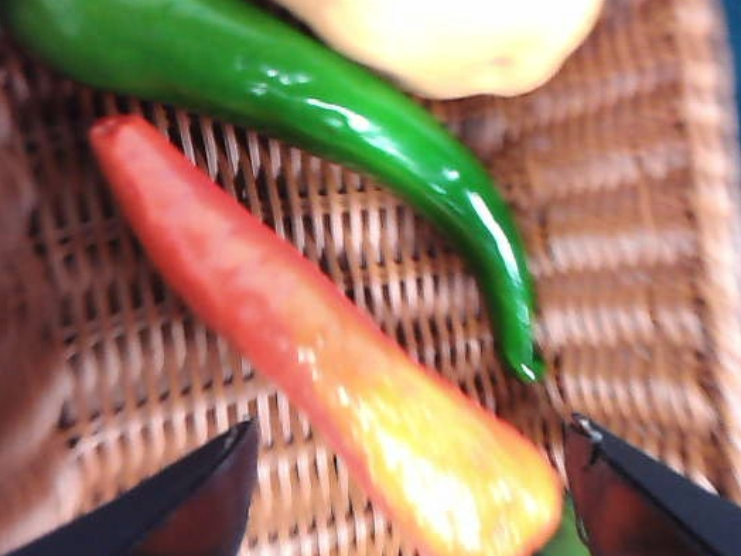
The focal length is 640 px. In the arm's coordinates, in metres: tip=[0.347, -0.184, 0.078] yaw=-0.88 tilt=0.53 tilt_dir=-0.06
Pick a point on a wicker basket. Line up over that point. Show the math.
Wicker basket: pixel (629, 263)
Where the gripper would land: (386, 425)
Error right in the picture ≈ 0.070 m
Error up in the picture ≈ 0.039 m
Picture right, in the arm's axes = (cos(yaw), sin(yaw)) = (cos(-0.88), sin(-0.88)) = (0.637, -0.771)
Picture up, in the arm's axes = (-sin(yaw), cos(yaw)) = (0.771, 0.637)
Move = error right × picture right + error up × picture up = 0.070 × (0.637, -0.771) + 0.039 × (0.771, 0.637) = (0.075, -0.029) m
New position = tip + move = (0.347, -0.184) + (0.075, -0.029) = (0.422, -0.213) m
Distance to move = √(0.075² + (-0.029)²) = 0.080 m
Lined up to begin with (within 0.02 m)? 0.080 ≥ 0.02, so no
